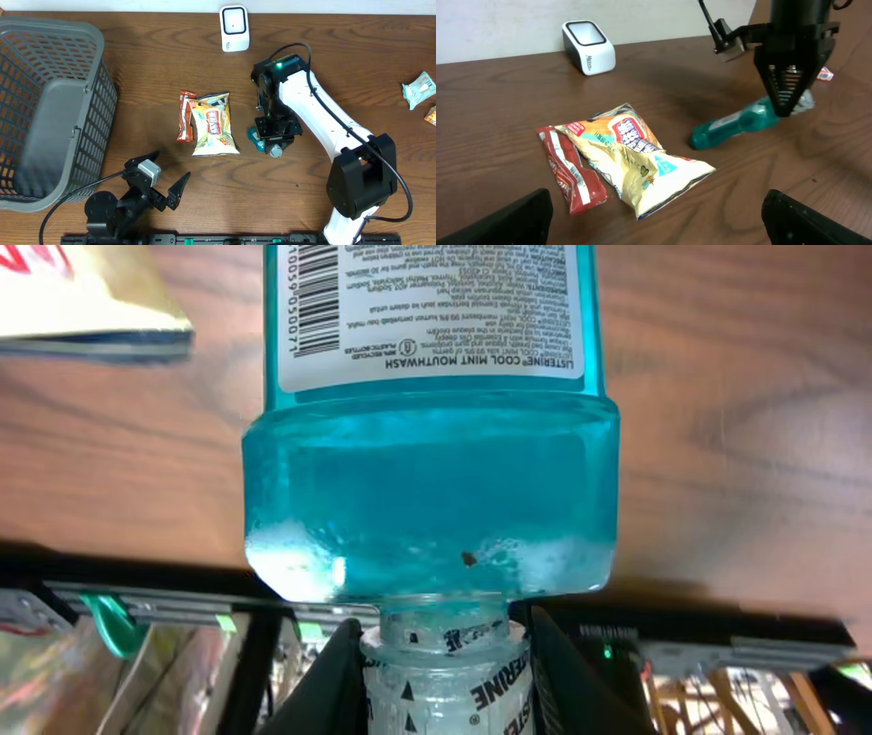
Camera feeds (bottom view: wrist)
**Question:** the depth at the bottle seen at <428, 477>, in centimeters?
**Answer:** ~7.6 cm.

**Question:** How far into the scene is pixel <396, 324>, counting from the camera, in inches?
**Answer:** ~3.2 in.

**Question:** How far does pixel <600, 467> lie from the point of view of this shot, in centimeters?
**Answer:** ~8.3 cm.

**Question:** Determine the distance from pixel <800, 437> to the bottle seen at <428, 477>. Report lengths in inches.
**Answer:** ~8.6 in.

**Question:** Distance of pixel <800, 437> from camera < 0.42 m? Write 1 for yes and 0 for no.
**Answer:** 1

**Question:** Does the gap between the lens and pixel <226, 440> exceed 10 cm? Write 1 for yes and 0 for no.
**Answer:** 1

